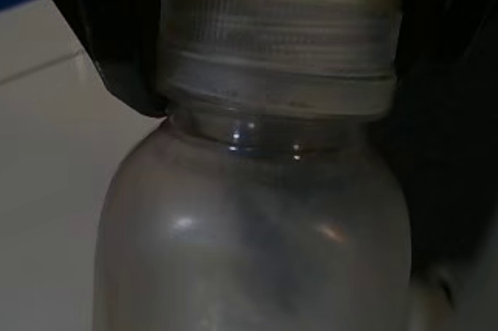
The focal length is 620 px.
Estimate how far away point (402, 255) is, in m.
0.105
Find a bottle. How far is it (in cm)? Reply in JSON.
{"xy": [283, 101], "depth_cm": 8.2}
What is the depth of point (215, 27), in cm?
8.1
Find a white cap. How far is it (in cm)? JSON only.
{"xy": [289, 47], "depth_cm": 7.9}
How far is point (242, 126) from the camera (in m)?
0.085
